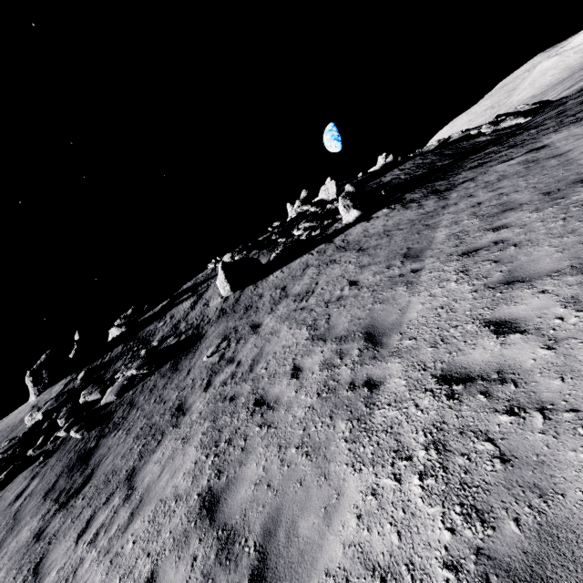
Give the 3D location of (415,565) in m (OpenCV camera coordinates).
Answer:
(0.97, 2.13, 2.27)

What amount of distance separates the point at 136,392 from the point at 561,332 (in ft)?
46.1

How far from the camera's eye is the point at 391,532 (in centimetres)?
261

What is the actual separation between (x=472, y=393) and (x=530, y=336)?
1.03 meters

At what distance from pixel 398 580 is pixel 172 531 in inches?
147

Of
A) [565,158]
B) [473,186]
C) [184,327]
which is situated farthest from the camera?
[184,327]

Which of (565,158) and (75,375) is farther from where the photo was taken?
(75,375)

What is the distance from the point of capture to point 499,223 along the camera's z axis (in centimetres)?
708

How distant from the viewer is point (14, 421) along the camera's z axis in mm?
17656

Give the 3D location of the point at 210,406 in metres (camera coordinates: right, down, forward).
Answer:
(-2.18, 3.11, 7.87)

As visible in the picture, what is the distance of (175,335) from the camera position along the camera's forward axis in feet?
52.8

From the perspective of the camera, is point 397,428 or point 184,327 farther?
point 184,327

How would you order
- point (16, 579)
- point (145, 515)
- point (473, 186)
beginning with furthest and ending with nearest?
1. point (473, 186)
2. point (16, 579)
3. point (145, 515)

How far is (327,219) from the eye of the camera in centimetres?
2411

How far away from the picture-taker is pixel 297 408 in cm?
538

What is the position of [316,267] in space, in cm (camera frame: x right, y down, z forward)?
(124, -120, 1445)

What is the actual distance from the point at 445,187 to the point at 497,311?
1351cm

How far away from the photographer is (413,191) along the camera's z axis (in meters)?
18.3

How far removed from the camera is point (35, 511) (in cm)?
860

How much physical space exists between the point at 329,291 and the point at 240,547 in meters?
7.69

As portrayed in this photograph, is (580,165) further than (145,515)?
Yes

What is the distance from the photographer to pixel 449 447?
9.53 feet

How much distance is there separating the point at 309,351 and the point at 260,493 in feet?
11.4
